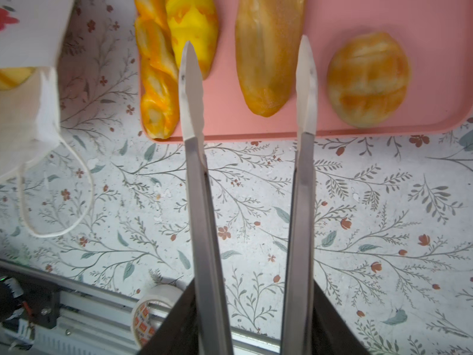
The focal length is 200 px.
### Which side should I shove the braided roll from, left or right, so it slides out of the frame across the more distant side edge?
left

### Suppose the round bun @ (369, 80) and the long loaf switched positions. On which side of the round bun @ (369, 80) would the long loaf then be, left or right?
right

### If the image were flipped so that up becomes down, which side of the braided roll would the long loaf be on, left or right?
right

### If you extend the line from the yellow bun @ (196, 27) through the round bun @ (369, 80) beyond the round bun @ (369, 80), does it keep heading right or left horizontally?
right

